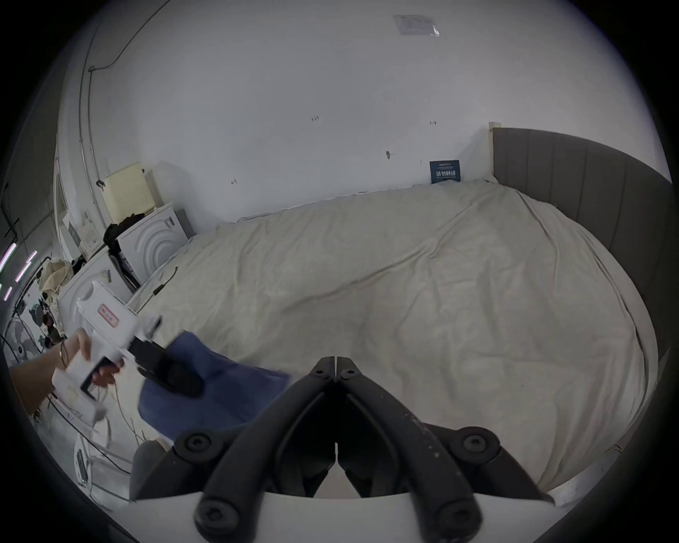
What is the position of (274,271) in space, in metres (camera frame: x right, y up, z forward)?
(-0.173, 0.001, 0.511)

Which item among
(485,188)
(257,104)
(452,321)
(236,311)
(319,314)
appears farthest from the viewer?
(257,104)

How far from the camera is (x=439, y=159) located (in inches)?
35.15

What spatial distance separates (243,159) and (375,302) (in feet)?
4.00

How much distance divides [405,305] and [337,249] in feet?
0.86

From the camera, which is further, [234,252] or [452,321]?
[234,252]

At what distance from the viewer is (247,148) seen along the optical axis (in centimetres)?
99.3

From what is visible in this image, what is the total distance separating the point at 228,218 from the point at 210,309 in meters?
1.11

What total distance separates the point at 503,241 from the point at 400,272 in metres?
0.28

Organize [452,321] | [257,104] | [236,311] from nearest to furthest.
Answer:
1. [452,321]
2. [236,311]
3. [257,104]

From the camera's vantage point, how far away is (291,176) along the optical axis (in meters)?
1.08

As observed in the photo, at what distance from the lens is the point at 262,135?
0.94m

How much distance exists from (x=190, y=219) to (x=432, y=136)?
1847mm

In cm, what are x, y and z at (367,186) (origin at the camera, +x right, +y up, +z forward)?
(15.5, 48.4, 105.7)

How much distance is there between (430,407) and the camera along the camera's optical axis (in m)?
0.19

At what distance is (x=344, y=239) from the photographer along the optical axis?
0.57 m

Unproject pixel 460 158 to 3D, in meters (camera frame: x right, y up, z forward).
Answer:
(0.667, 0.627, 0.857)

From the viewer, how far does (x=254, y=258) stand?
0.61 metres

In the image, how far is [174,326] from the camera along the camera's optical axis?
1.375ft

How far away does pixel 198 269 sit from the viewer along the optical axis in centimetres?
67.8

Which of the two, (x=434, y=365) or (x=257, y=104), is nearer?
(x=434, y=365)

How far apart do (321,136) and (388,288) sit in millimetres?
963

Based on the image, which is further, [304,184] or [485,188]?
[304,184]
